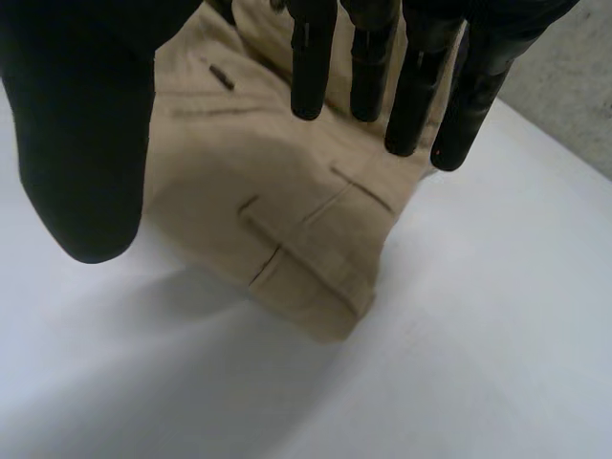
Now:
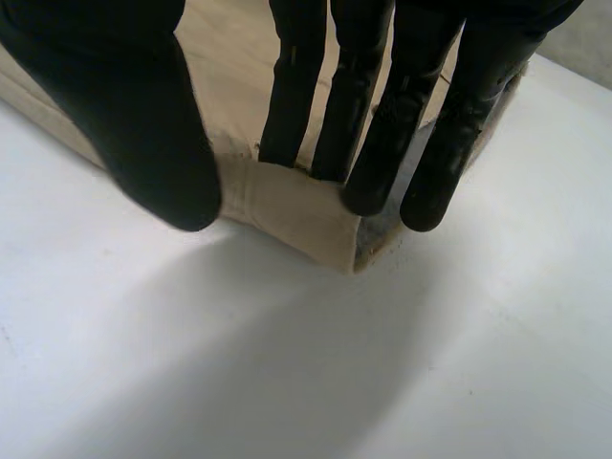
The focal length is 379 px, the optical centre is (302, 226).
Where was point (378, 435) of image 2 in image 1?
out of view
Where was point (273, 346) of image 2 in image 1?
[315, 431]
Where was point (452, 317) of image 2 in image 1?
[459, 400]
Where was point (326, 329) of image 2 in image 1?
[358, 413]
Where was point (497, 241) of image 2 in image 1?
[493, 320]
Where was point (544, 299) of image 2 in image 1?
[531, 381]
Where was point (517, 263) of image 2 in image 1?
[509, 344]
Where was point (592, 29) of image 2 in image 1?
[568, 101]
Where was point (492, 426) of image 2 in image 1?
out of view
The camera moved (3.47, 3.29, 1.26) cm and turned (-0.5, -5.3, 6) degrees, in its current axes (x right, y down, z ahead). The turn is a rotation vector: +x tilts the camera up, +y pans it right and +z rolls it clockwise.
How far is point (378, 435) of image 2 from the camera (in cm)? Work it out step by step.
Same point in image 1: out of view, so can't triangulate
Depth ≈ 11.2 cm
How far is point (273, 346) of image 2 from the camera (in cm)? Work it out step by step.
Same point in image 1: (315, 431)
Lens distortion: small
With the camera's turn undone = (315, 431) rotated by (0.5, 5.3, -6) degrees = (371, 424)
Parallax in x = 371 − 273 = 98 px
Pixels from centre = 371 − 302 = 69 px
Depth = (focal length × move right − pixels from centre × move ahead) ÷ parallax = (379 × 3.47 − 69 × 1.26) ÷ 98 = (1315.13 − 86.94) ÷ 98 = 1228.19 ÷ 98 = 12.5 cm
